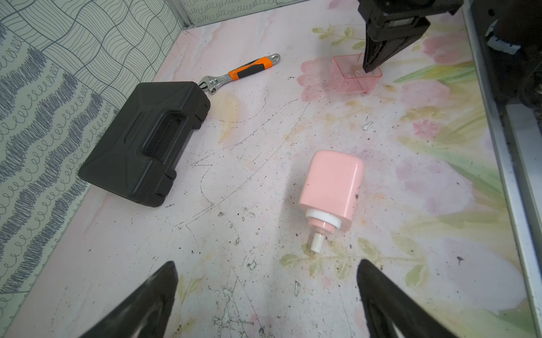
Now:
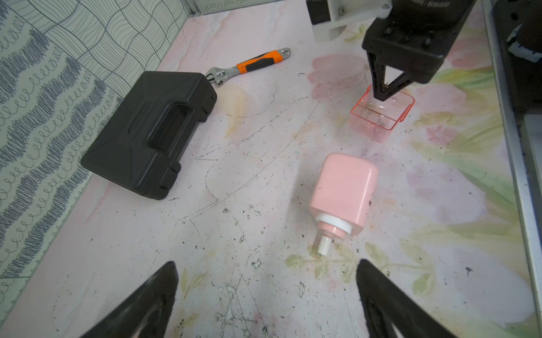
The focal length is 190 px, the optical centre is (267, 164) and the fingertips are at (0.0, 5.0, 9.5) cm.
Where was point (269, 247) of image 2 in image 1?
[264, 247]
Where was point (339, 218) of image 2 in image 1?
[328, 212]
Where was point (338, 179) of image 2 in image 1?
[325, 175]
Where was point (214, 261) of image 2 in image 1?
[210, 265]
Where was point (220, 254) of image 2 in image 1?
[215, 258]
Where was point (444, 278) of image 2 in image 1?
[436, 269]
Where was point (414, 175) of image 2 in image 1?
[403, 168]
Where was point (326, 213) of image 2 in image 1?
[315, 208]
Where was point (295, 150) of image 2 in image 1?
[286, 151]
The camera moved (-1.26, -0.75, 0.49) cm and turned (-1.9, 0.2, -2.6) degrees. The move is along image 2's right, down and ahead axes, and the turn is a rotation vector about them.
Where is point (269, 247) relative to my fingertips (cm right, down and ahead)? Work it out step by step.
Same point in image 1: (264, 247)
Lens distortion: small
With the camera's turn undone = (264, 247) rotated by (1.9, -0.2, 2.6) degrees = (260, 239)
Disparity in x = 260 - 269 = -9 px, too small to triangulate
Depth ≈ 25.9 cm
Right of the camera ≈ 0.3 cm
Down from the camera ≈ 10.6 cm
From the fingertips = (right, down, depth) - fingertips = (0.3, 10.6, 25.9) - (0.0, 5.0, 9.5) = (0.3, 5.6, 16.4) cm
If I closed now, would that point be between the fingertips? no
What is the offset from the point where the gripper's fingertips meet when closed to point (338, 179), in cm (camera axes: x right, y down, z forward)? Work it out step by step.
Same point in image 1: (325, 175)
Lens distortion: small
With the camera's turn undone = (325, 175) rotated by (1.9, -0.2, 2.6) degrees = (324, 171)
Disparity in x = 324 - 338 = -14 px
Pixels from centre = 324 - 267 = 57 px
Depth = (focal length · move right - pixels from centre · move ahead) / disparity = (190 · (-1.26) - 57 · 0.49) / (-14) = (-239.4 - 27.93) / (-14) = -267.33 / (-14) = 19.1 cm
Right of the camera = (x - centre x) · depth / focal length = (338 - 267) · 19.1 / 190 = 7.1 cm
Down from the camera = (y - centre y) · depth / focal length = (179 - 164) · 19.1 / 190 = 1.5 cm
From the fingertips = (right, down, depth) - fingertips = (7.1, 1.5, 19.1) - (0.0, 5.0, 9.5) = (7.1, -3.5, 9.6) cm
If I closed now, would that point be between the fingertips? no
